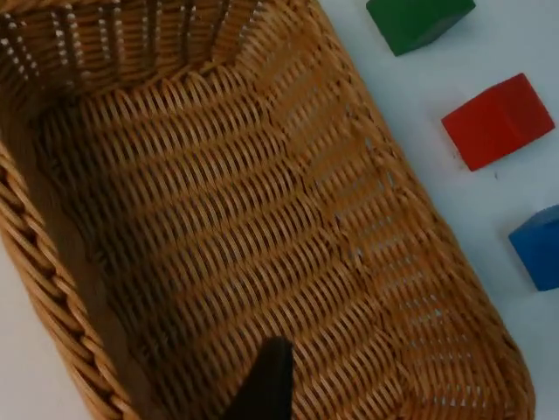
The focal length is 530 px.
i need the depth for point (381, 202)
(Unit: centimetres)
31.3
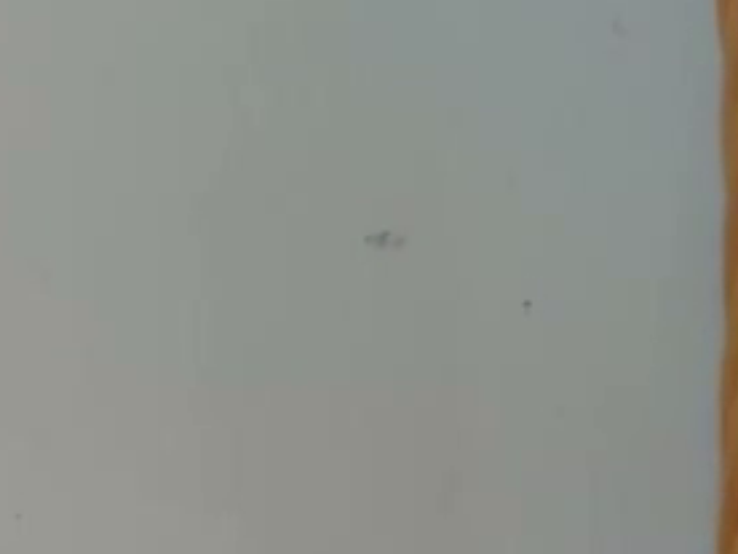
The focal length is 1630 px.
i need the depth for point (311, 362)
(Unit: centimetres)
22.9
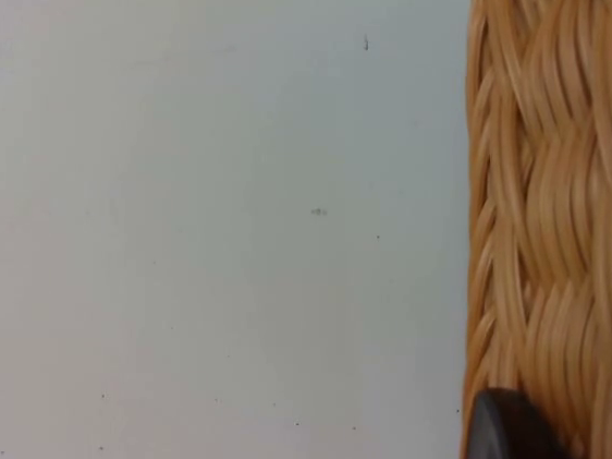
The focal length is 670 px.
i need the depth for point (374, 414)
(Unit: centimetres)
22.8
